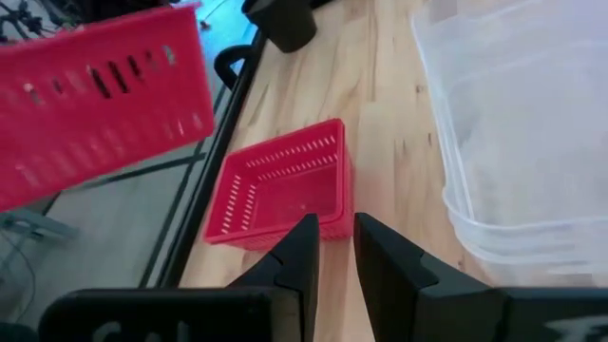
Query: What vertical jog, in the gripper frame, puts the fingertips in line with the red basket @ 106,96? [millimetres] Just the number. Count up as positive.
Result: 44
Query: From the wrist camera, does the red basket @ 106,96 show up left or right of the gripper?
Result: left
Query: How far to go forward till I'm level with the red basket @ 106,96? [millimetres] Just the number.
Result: 21
